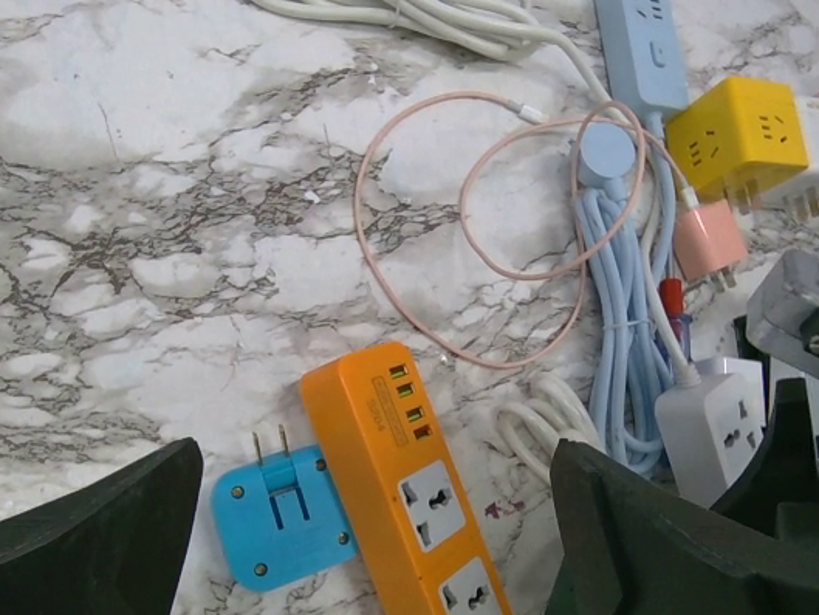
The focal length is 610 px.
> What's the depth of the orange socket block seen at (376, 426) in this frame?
About 27.3 cm
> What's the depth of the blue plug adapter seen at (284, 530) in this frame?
About 27.6 cm
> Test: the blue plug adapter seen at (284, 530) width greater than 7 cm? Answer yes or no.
No
